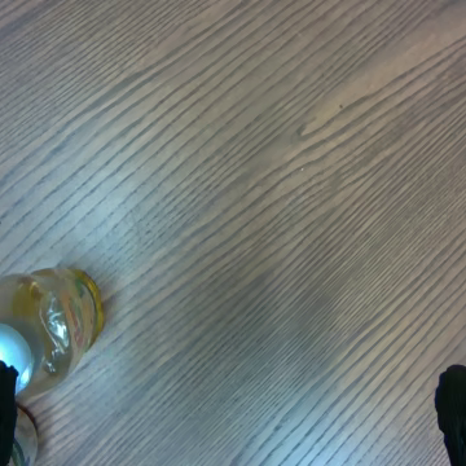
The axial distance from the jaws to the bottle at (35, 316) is 0.083 meters.
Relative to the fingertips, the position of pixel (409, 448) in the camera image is lower.
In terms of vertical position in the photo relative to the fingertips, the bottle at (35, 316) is further up.
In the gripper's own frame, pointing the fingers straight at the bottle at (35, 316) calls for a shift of 0.091 meters to the left and 0.042 meters down.
